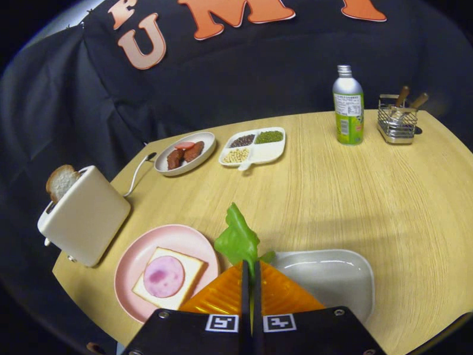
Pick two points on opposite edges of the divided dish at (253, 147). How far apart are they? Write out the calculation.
Actual size ≈ 16.7 cm
Opposite edges: (219, 157), (285, 140)
Size in pixels = √((285 − 219)² + (157 − 140)²) = 68 px
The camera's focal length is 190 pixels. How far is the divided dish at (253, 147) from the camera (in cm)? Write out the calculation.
Distance from the camera = focal length × actual size ÷ size in pixels = 190 × 16.7 ÷ 68 = 46.7 cm
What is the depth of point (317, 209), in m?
0.291
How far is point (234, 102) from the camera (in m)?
0.714
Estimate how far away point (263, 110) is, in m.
0.703
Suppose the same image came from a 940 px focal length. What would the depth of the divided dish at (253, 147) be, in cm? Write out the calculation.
Distance from the camera = focal length × actual size ÷ size in pixels = 940 × 16.7 ÷ 68 = 230.9 cm
